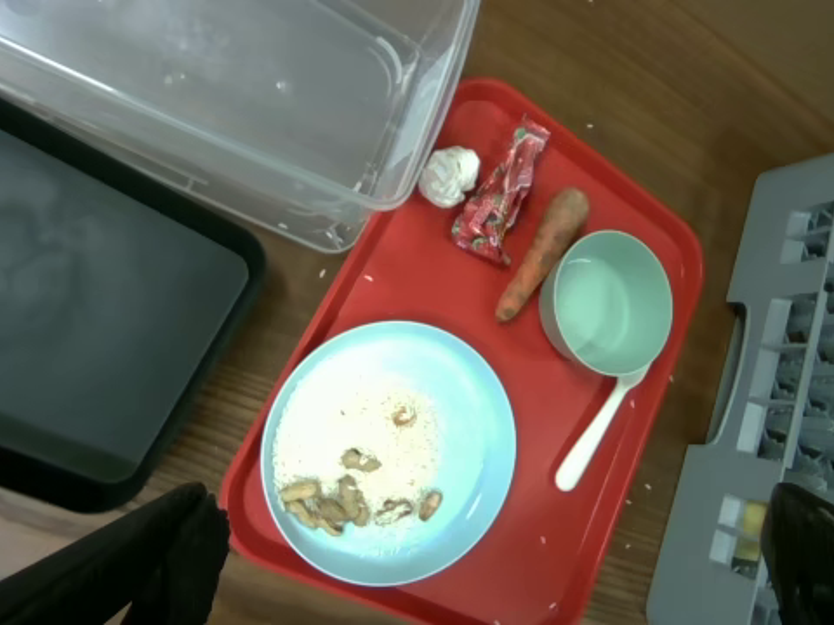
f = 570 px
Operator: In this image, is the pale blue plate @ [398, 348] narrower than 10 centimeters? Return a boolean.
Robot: false
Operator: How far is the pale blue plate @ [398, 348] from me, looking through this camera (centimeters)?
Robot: 41.6 centimeters
